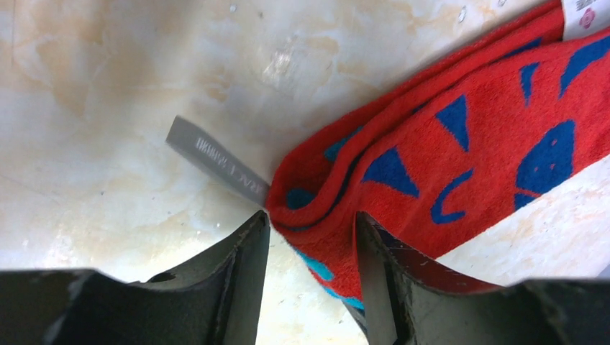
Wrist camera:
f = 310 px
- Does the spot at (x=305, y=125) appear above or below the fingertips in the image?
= above
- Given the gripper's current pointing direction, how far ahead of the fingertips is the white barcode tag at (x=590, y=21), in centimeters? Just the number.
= 8.2
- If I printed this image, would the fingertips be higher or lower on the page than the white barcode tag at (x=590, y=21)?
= lower
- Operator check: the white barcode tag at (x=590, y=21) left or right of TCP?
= right
